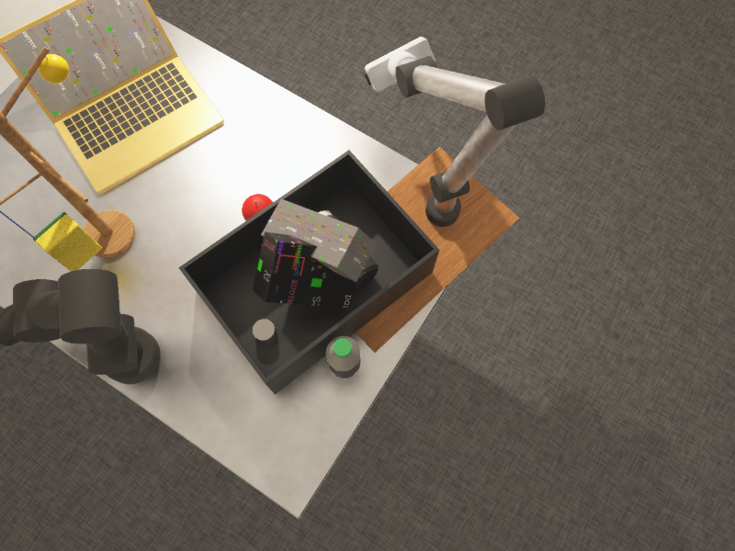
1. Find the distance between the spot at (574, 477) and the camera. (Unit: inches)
65.7 inches
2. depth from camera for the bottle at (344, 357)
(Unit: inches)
40.5 inches
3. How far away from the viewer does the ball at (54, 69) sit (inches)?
33.8 inches
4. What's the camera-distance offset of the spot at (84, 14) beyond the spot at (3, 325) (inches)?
9.3 inches
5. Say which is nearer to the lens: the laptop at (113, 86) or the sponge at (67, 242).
The sponge
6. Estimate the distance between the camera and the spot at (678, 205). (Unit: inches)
76.4 inches
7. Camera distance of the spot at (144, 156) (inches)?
50.4 inches
